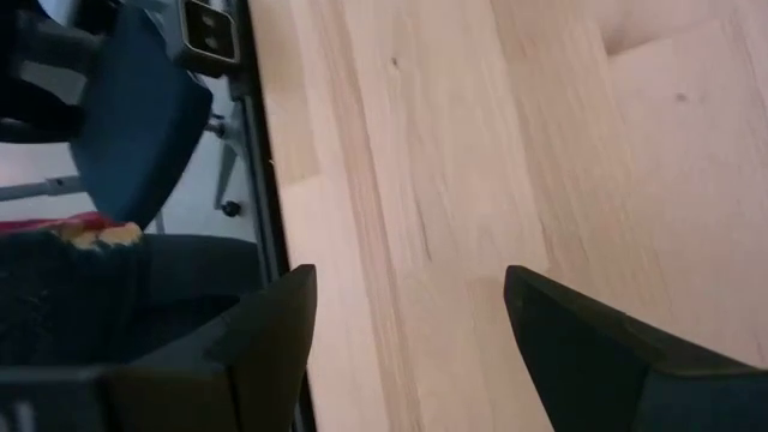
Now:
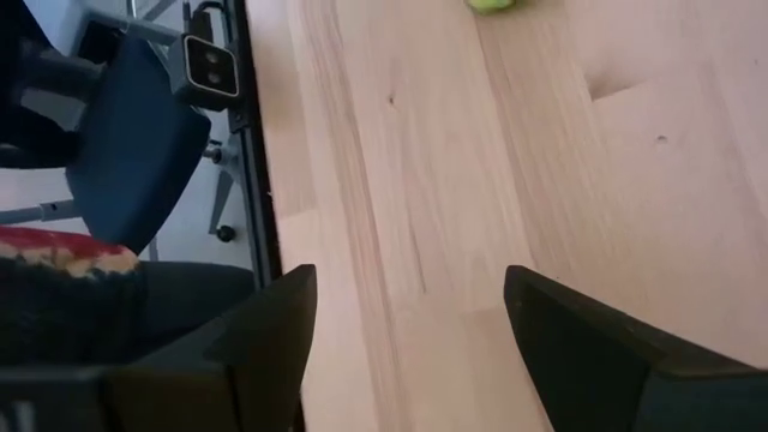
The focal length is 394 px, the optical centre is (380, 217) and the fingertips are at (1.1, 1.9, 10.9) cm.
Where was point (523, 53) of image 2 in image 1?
[535, 9]
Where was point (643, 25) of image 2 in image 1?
out of view
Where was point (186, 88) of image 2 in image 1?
[183, 52]
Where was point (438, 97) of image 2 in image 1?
[444, 58]
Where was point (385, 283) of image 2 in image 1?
[389, 250]
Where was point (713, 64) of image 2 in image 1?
[742, 13]
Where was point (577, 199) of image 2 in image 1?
[590, 166]
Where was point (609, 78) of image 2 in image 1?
[627, 32]
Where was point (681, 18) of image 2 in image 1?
out of view
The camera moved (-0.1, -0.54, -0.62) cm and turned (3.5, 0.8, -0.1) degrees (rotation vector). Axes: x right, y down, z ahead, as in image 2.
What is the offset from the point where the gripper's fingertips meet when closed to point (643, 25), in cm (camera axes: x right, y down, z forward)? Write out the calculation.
In image 1: out of view, so can't triangulate
Depth by eye ≈ 18.4 cm
Right of the camera ≈ 12.5 cm
Down from the camera ≈ -9.1 cm
From the fingertips = (right, down, depth) - fingertips = (12.5, -9.1, 18.4) - (1.1, 1.9, 10.9) = (11.4, -11.0, 7.5) cm
Would closing now pinch that exact spot? no
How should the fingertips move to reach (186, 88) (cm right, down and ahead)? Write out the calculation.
In image 1: (183, 52)
Lens distortion: small
Corrected for the turn = (183, 52) rotated by (-3.5, -0.8, 0.1) degrees = (181, 78)
Parallax in y = 78 - 88 = -10 px
Pixels from centre = 78 - 217 = -139 px
Depth = (focal length * move down - pixels from centre * move ahead) / parallax = (394 * (-0.54) - (-139) * (-0.62)) / (-10) = (-212.76 - 86.18) / (-10) = -298.94 / (-10) = 29.9 cm
Right of the camera ≈ -14.9 cm
Down from the camera ≈ -9.9 cm
From the fingertips = (right, down, depth) - fingertips = (-14.9, -9.9, 29.9) - (1.1, 1.9, 10.9) = (-16.0, -11.8, 19.0) cm
Would closing now pinch that exact spot? no
